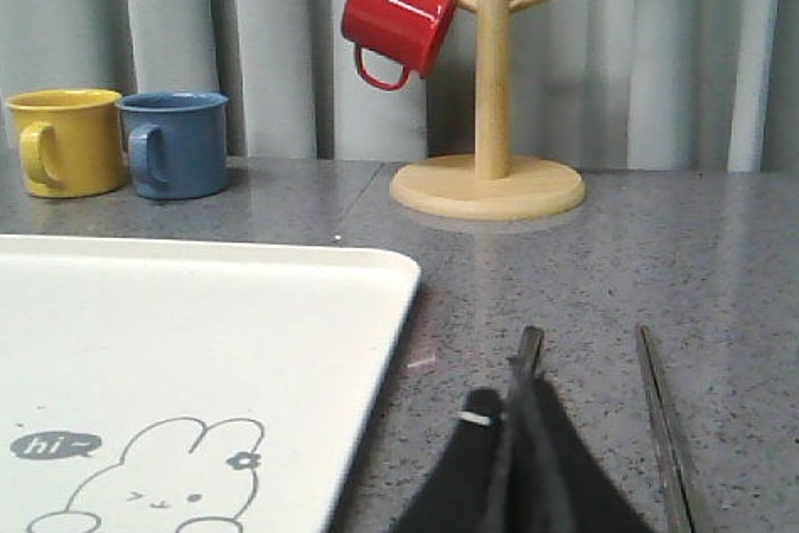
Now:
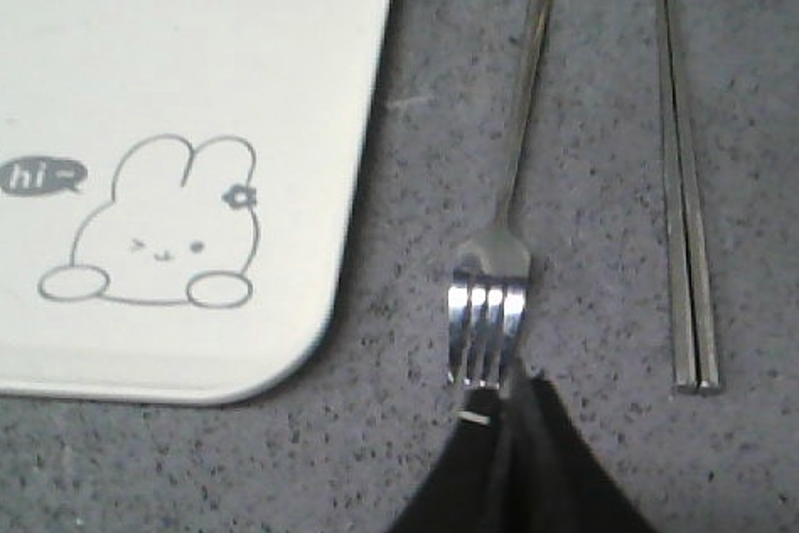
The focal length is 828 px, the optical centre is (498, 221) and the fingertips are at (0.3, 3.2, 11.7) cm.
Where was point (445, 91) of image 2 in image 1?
[447, 391]
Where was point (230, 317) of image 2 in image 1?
out of view
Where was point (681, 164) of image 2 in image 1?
[671, 436]
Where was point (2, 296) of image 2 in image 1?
out of view
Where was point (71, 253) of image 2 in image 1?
[68, 502]
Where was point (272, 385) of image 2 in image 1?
out of view
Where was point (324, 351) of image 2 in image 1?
out of view
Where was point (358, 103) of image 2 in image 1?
[365, 393]
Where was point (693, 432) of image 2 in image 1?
out of view
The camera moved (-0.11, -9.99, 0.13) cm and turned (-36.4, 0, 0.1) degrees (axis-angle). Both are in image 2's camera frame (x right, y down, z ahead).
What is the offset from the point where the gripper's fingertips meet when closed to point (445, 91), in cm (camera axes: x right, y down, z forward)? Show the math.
In image 1: (447, 391)
Lens distortion: small
Corrected for the turn = (447, 391) rotated by (36.4, 0, -0.1) degrees = (443, -161)
Disparity in y = -161 − 91 = -252 px
Pixels from centre = -161 − 221 = -382 px
Depth = (focal length × move down − pixels from centre × move ahead) ÷ disparity = (828 × (-9.99) − (-382) × 0.13) ÷ (-252) = (-8271.72 − (-49.66)) ÷ (-252) = -8222.06 ÷ (-252) = 32.6 cm
Right of the camera = (x − centre x) × depth ÷ focal length = (445 − 498) × 32.6 ÷ 828 = -2.1 cm
Down from the camera = (y − centre y) × depth ÷ focal length = (91 − 221) × 32.6 ÷ 828 = -5.1 cm
From the fingertips = (right, down, depth) − fingertips = (-2.1, -5.1, 32.6) − (0.3, 3.2, 11.7) = (-2.4, -8.3, 20.9) cm
Is that point where the fingertips would close? no
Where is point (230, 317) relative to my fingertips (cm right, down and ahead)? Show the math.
In image 1: out of view, so can't triangulate
Depth ≈ 26.4 cm
Right of the camera = (x − centre x) × depth ÷ focal length = (230 − 498) × 26.4 ÷ 828 = -8.5 cm
Down from the camera = (y − centre y) × depth ÷ focal length = (317 − 221) × 26.4 ÷ 828 = 3.1 cm
From the fingertips = (right, down, depth) − fingertips = (-8.5, 3.1, 26.4) − (0.3, 3.2, 11.7) = (-8.8, -0.1, 14.7) cm
Is that point where the fingertips would close? no
